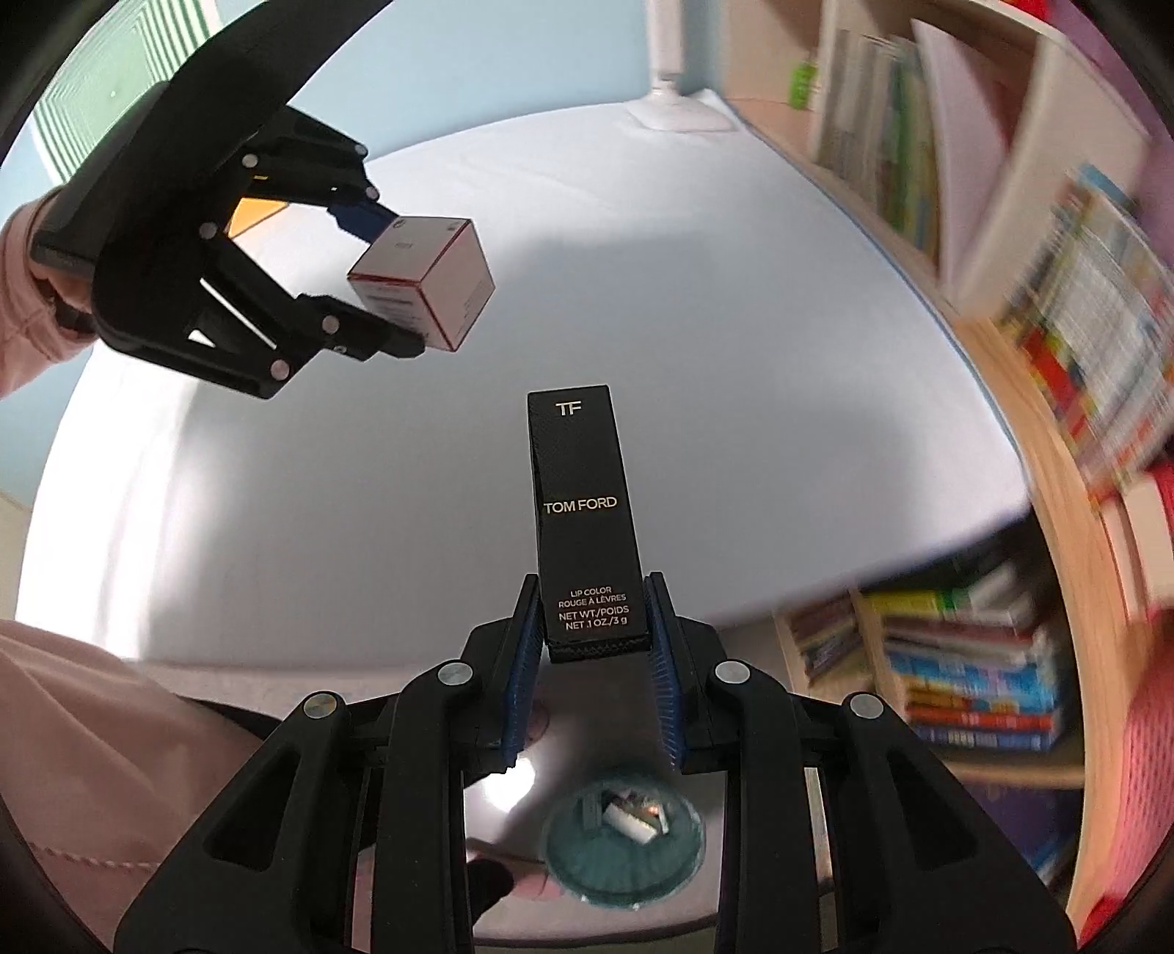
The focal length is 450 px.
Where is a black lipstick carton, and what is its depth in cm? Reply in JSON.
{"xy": [587, 514], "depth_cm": 12.0}
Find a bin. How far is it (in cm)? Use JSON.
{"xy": [624, 843], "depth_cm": 65.4}
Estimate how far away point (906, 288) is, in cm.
27.6
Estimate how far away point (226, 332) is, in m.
0.099
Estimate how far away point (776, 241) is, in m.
0.306
